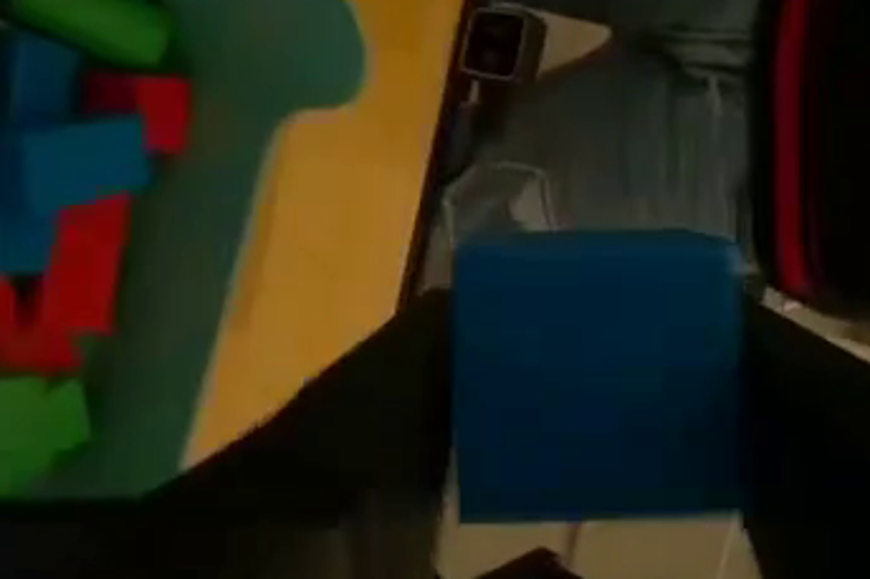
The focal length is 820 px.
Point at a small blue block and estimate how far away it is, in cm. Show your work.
Position in the image: (36, 170)
Opposite edges: (53, 128), (59, 208)
Apparent span = sqrt((59 - 53)^2 + (208 - 128)^2) = 80 px
Physical span: about 2.8 cm
Depth = focal length * physical span / apparent span = 820 * 2.8 / 80 = 28.7 cm
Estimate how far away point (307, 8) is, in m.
0.29
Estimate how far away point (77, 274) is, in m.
0.31
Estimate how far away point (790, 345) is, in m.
0.09
